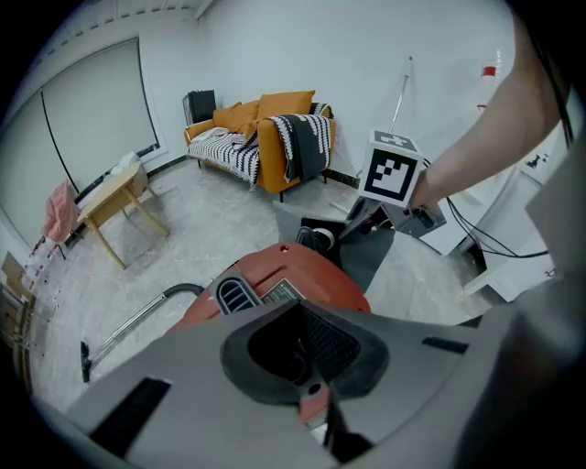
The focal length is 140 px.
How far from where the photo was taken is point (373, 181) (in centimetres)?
14.5

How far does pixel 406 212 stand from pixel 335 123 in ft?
3.59

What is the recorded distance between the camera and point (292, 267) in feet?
0.54

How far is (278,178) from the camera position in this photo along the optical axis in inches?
29.17

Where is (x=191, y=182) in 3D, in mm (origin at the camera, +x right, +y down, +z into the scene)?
(-1180, -585, 1294)

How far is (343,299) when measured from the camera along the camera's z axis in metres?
0.14

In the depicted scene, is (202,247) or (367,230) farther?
(202,247)

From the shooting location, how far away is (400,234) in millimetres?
808

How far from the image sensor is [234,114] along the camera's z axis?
3.650 feet

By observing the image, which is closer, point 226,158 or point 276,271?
point 276,271

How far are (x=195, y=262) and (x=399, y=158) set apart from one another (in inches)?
34.32

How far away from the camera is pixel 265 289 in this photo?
0.15 meters

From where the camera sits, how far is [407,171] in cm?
12.1

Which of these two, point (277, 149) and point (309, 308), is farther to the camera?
point (277, 149)

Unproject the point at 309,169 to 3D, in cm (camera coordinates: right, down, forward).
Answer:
(8.2, -40.0, 79.6)

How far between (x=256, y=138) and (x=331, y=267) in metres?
0.79

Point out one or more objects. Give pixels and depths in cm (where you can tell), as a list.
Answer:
- wooden table (114, 198)
- orange sofa (272, 129): 53.9 cm

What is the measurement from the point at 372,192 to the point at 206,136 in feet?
5.79
